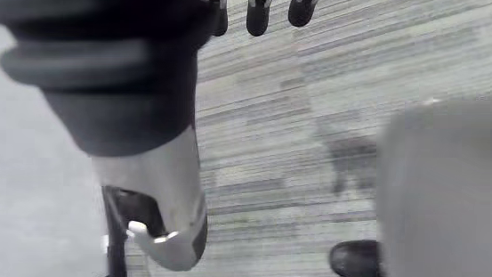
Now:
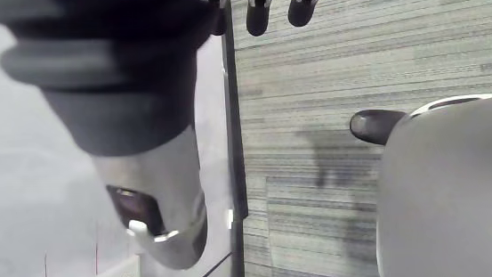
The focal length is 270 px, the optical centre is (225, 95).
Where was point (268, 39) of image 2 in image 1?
hidden
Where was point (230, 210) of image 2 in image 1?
[106, 236]
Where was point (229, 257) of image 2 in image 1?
out of view
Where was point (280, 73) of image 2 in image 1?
hidden
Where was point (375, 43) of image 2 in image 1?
[211, 72]
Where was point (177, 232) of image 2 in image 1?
on the gripper
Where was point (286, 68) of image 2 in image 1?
hidden
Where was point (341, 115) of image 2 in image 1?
hidden
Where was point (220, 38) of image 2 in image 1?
hidden
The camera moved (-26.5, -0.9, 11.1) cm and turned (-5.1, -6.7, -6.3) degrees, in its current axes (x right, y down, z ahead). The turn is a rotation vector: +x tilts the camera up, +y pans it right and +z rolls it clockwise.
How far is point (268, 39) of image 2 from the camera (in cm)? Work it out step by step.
Same point in image 1: hidden, so can't triangulate
Depth ≈ 69.3 cm
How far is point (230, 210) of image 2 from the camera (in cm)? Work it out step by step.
Same point in image 1: (106, 236)
Lens distortion: small
With the camera's turn undone = (106, 236) rotated by (5.1, 6.7, 6.3) degrees = (134, 190)
Shift in x = 134 - 230 = -96 px
Pixels from centre = 134 - 225 = -91 px
Depth = (focal length × move right - pixels from centre × move ahead) / shift = (270 × (-26.5) - (-91) × 11.1) / (-96) = (-7155 - (-1010.1)) / (-96) = -6144.9 / (-96) = 64.0 cm
